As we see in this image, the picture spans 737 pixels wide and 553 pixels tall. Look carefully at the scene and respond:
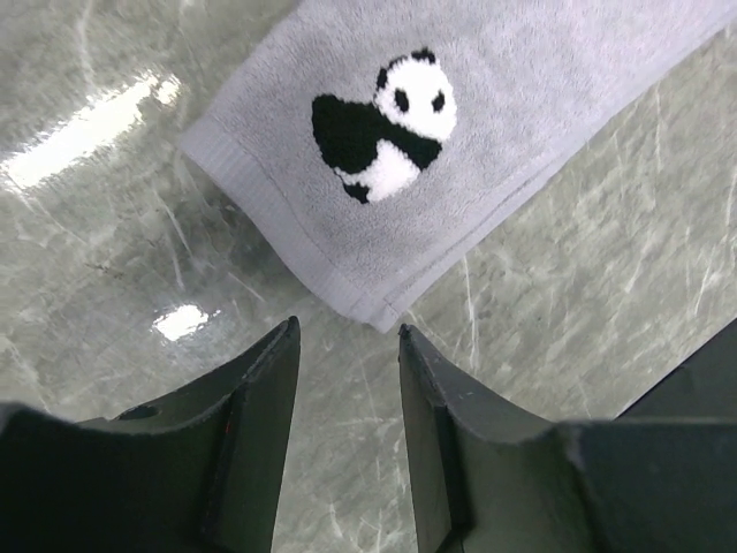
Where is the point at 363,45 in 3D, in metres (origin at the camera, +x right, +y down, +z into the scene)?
(-0.001, -0.092, 0.176)

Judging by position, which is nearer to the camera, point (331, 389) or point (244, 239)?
point (244, 239)

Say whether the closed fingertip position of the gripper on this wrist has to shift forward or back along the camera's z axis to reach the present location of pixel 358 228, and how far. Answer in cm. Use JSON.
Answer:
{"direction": "forward", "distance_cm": 4.9}

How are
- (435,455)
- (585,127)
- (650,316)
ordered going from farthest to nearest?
(650,316) > (585,127) > (435,455)

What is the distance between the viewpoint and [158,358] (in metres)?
0.193

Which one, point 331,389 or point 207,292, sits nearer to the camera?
point 207,292

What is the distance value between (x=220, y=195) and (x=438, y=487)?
14.8cm

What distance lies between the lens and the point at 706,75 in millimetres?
252

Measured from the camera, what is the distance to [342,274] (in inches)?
8.04

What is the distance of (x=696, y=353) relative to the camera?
0.327 m

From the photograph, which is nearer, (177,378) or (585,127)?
(177,378)

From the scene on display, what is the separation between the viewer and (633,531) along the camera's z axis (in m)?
0.029

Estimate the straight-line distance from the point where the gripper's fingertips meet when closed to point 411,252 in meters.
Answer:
0.074

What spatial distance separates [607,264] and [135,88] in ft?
0.851

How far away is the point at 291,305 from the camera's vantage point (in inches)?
8.16

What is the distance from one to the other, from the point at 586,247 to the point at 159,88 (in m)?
0.230

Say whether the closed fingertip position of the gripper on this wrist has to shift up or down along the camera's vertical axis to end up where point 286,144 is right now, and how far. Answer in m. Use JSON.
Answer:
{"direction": "up", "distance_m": 0.071}

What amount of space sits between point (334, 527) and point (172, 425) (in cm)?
22.6

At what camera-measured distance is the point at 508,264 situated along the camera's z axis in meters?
0.243

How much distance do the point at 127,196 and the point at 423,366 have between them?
0.134m

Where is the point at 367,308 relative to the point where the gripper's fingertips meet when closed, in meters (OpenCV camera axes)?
(0.006, -0.004, 0.066)

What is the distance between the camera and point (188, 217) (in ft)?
0.592

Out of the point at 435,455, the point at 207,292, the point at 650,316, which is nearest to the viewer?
the point at 435,455

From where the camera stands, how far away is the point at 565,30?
0.202m

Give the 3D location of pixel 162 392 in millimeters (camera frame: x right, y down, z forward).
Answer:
(-90, 50, 198)

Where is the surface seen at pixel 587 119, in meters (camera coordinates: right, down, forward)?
(0.111, -0.080, 0.223)

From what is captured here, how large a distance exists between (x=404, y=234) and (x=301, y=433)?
0.114 m
